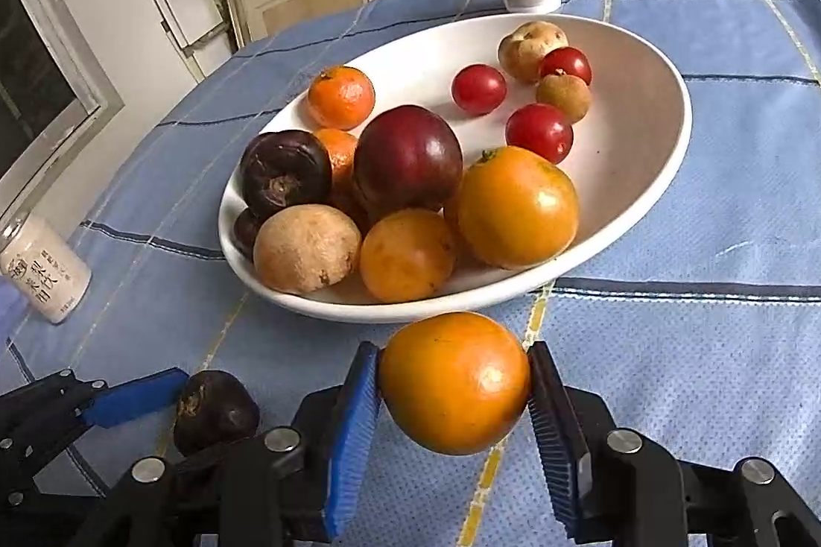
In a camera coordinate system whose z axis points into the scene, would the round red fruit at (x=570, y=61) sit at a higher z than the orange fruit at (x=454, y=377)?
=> Yes
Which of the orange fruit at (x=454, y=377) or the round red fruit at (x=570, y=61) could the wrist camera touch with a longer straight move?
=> The round red fruit
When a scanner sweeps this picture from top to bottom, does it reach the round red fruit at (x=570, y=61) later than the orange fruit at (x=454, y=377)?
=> No
